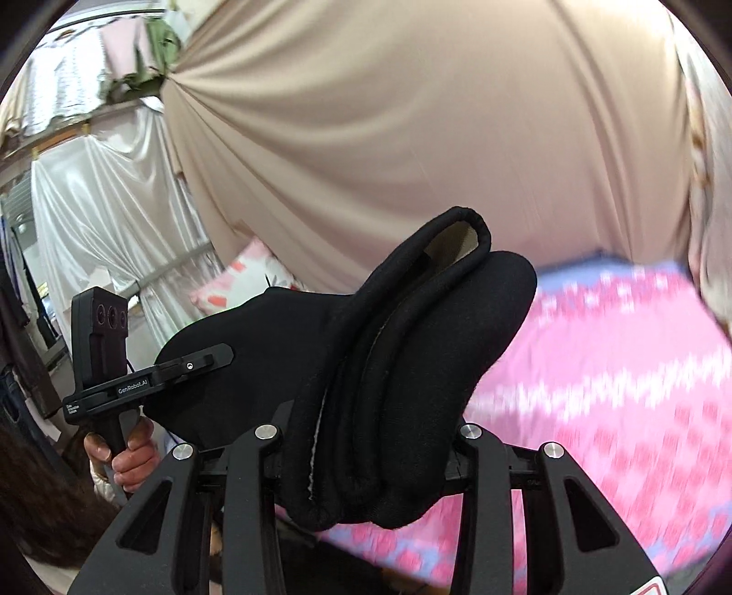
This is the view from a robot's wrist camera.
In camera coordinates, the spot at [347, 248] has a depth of 30.9 inches.
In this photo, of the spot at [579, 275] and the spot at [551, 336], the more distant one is the spot at [579, 275].
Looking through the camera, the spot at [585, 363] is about 14.2 inches away.
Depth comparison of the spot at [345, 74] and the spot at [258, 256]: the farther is the spot at [258, 256].
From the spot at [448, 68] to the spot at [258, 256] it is 35.7 inches.
